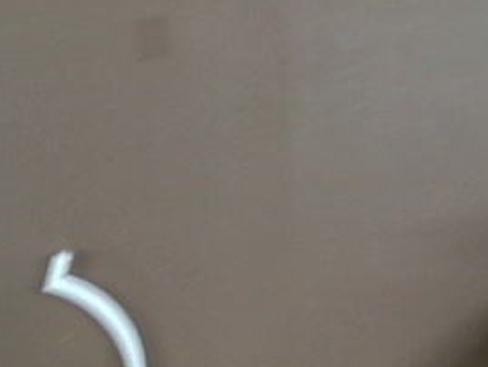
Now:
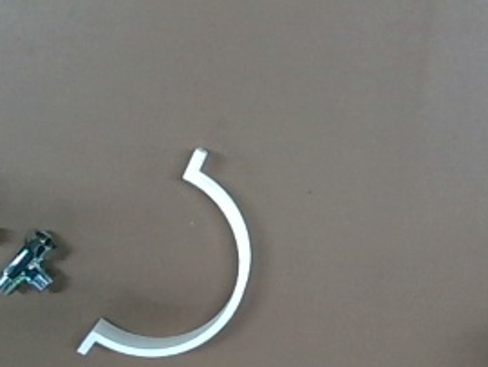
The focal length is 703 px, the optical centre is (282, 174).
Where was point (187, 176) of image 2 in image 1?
[48, 286]
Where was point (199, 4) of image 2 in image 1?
[30, 91]
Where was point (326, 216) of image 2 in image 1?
[215, 294]
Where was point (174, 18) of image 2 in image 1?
[4, 111]
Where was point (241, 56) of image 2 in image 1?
[89, 140]
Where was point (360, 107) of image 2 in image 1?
[229, 171]
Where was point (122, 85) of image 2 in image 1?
out of view
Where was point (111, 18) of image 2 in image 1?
out of view
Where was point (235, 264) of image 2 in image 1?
out of view
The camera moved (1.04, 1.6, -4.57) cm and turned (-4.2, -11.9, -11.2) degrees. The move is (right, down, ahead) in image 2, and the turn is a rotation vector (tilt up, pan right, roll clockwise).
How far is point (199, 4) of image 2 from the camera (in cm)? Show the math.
Match in image 1: (30, 91)
Lens distortion: small
Corrected for the turn = (30, 91) rotated by (4.2, 11.9, 11.2) degrees = (207, 12)
Shift in x = 207 - 199 = 8 px, too small to triangulate
Depth ~ 55.4 cm
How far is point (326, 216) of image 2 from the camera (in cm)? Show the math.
Match in image 1: (215, 294)
Lens distortion: small
Corrected for the turn = (215, 294) rotated by (4.2, 11.9, 11.2) degrees = (344, 241)
Shift in y = 241 - 216 = 25 px
Pixels from centre = 241 - 174 = 67 px
Depth = (focal length * move down - pixels from centre * move ahead) / shift = (703 * 1.6 - 67 * (-4.57)) / 25 = (1124.8 - (-306.19)) / 25 = 1430.99 / 25 = 57.2 cm
